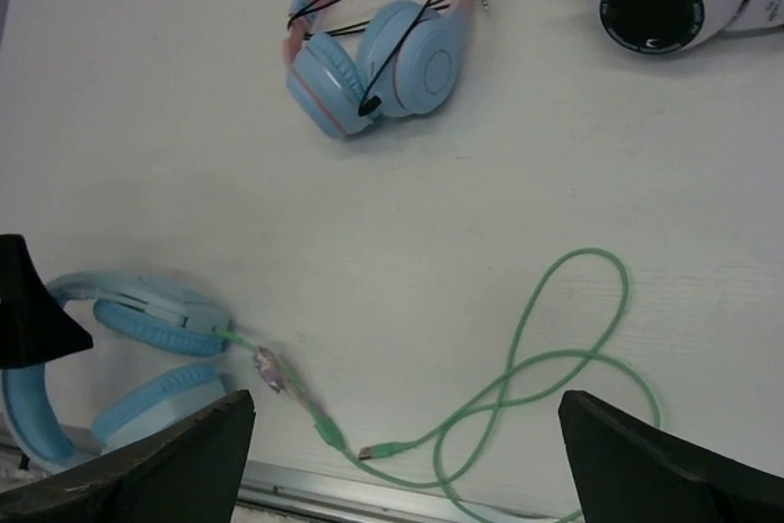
Does the end effector need a leftward or rightward shift to align with the blue ear cushion near 134,325?
Left.

What lateral offset do the fingertips have to make up to be aligned with the cat-ear headphones near 648,26?
Looks like 16.1 cm right.

How far from the camera would you say the cat-ear headphones near 648,26 is?
Roughly 33.7 cm.

